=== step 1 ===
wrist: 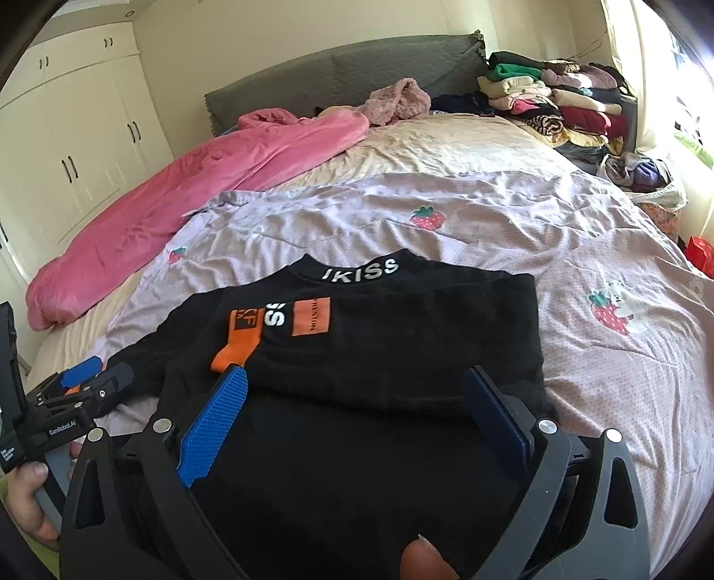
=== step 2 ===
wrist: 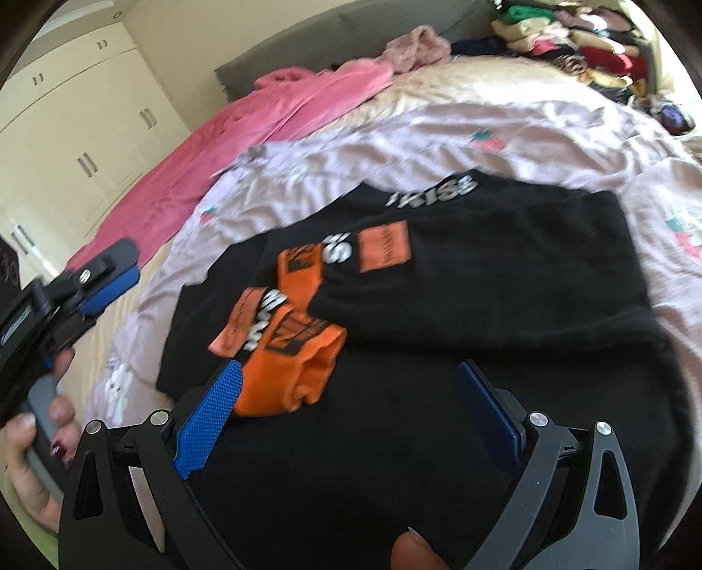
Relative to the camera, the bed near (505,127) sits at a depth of 29.4cm.
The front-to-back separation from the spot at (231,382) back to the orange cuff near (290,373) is 5.2cm.
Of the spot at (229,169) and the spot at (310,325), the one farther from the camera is the spot at (229,169).
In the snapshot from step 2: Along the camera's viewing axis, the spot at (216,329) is 23.3cm out.
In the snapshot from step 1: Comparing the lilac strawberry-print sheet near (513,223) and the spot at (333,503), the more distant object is the lilac strawberry-print sheet near (513,223).
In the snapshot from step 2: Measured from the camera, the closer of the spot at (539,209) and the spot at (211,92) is the spot at (539,209).
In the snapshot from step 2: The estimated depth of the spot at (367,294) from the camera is 20.2cm.
